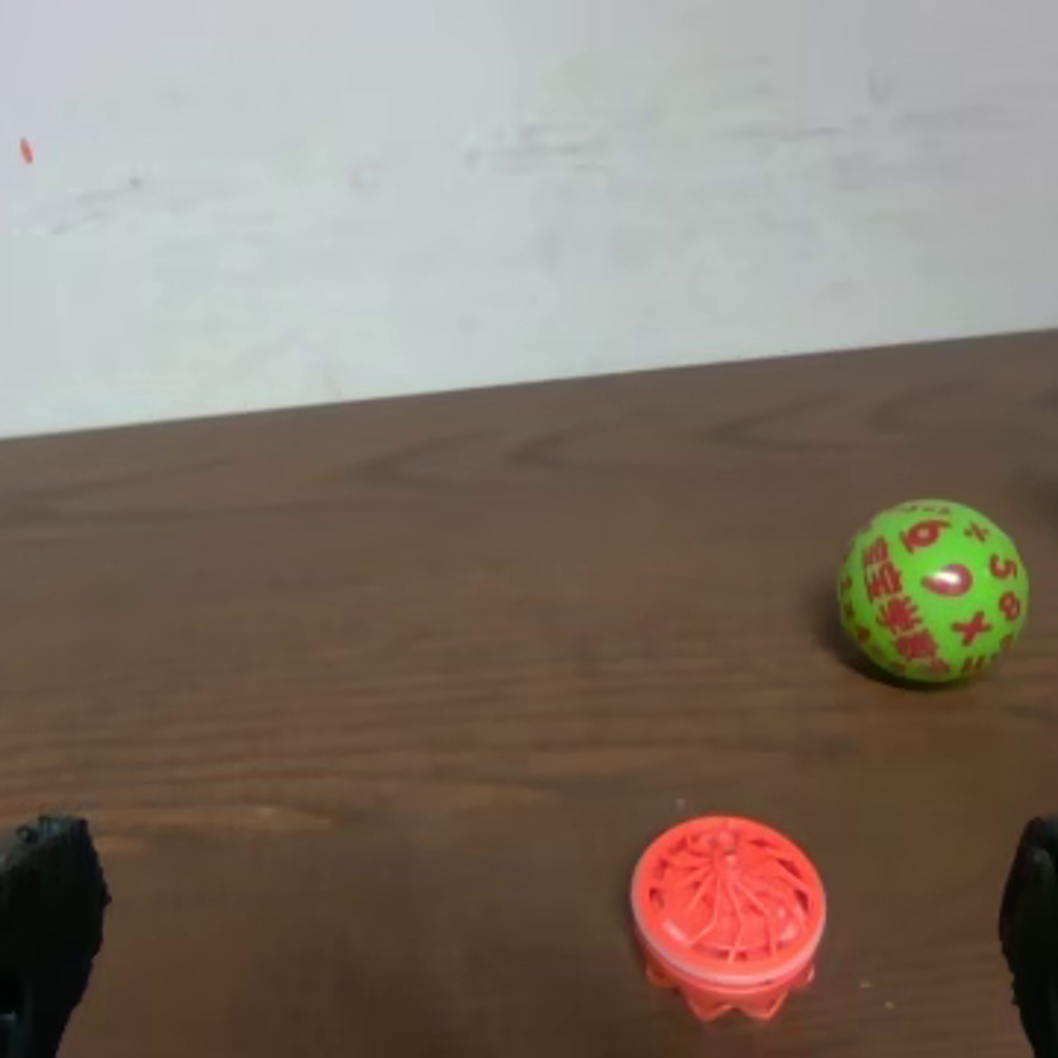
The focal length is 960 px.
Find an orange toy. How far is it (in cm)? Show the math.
Location: (727, 886)
Endpoints: (636, 918), (824, 918)
Span in pixels = 824 − 636 = 188 px
Real span ≈ 5.0 cm
Distance = focal length × real span ÷ span in pixels = 960 × 5.0 ÷ 188 = 25.5 cm
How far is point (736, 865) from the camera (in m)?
0.265
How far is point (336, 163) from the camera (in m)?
0.523
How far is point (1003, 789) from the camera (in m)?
0.313
